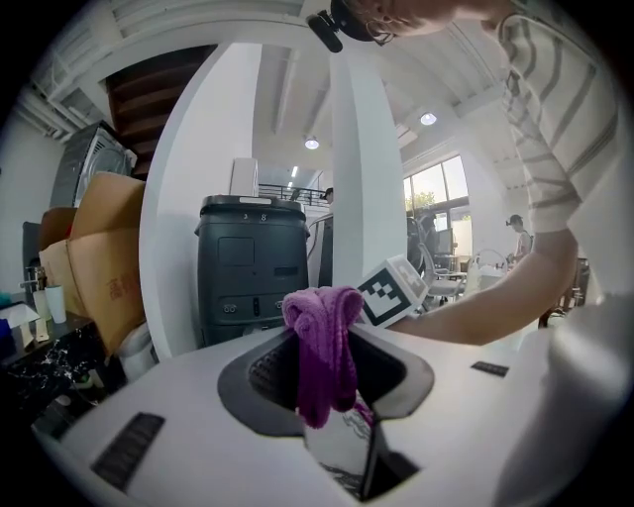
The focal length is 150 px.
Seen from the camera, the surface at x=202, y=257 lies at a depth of 56.1 cm.
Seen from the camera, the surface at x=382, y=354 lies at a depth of 6.6 cm.
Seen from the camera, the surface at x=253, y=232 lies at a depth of 62.5 cm.
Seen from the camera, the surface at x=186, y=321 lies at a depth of 59.9 cm.
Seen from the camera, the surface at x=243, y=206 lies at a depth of 57.2 cm.
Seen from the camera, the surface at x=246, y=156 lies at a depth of 215.6 cm.
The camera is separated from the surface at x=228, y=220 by 58.4 cm.
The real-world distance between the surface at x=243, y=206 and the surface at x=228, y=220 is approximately 9.4 cm.
